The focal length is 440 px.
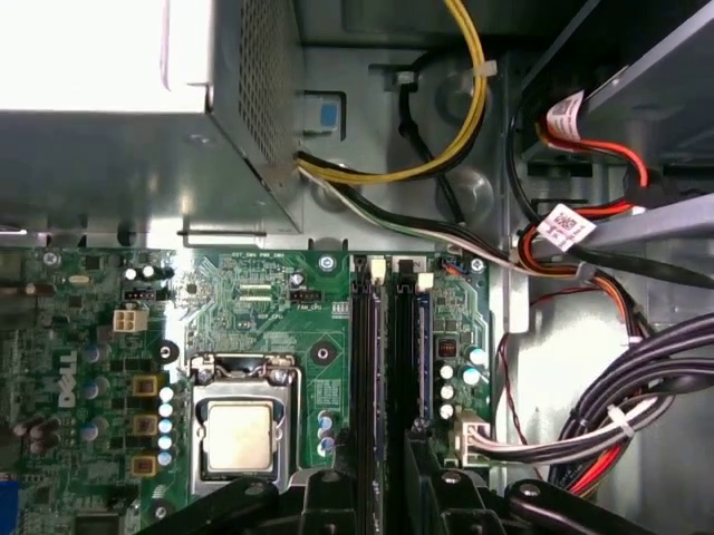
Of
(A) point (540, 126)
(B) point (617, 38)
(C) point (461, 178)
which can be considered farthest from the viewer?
(C) point (461, 178)

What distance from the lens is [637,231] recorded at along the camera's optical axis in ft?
0.41

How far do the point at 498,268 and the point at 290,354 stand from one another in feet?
0.36

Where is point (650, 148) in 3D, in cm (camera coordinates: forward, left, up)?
(20.1, -13.6, 5.7)

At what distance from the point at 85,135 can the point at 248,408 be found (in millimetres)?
149

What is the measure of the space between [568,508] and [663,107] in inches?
5.64

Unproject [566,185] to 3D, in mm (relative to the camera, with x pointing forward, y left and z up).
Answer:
(224, -107, 45)

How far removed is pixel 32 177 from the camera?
0.12 metres

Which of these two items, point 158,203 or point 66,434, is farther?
point 66,434

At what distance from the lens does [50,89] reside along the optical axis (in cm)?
7.3

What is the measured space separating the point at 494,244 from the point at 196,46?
180 mm

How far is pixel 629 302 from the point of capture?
183 millimetres

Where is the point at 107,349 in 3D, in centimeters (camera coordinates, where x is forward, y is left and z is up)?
(20.9, 11.8, -3.6)

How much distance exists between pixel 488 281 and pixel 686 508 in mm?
164

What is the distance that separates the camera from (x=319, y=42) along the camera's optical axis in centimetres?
22.7

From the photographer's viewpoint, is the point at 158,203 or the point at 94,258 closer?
the point at 158,203

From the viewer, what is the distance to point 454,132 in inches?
9.06

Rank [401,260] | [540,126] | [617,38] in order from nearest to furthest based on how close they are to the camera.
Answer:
[617,38], [540,126], [401,260]

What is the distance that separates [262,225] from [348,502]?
0.14 metres

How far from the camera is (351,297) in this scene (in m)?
0.20

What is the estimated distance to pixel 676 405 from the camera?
0.23 meters

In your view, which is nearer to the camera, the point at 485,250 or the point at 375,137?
the point at 485,250

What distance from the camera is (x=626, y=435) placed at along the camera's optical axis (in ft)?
0.51
